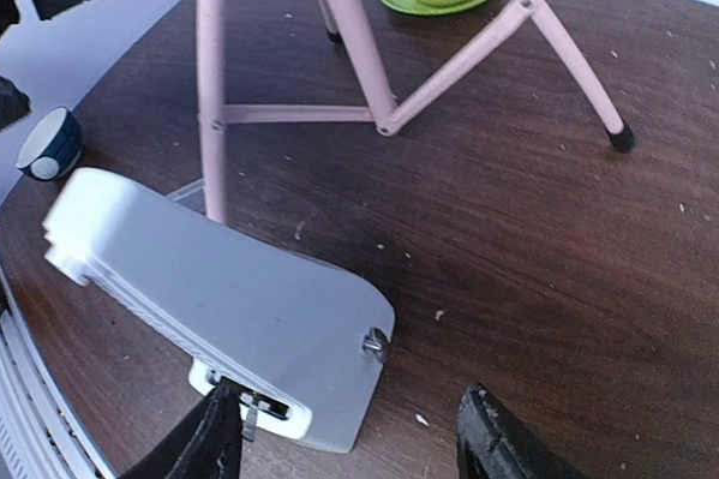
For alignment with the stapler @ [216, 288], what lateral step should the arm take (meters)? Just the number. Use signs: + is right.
-0.043
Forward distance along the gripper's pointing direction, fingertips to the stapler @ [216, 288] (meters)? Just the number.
0.041
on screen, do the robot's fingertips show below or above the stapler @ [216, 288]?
below
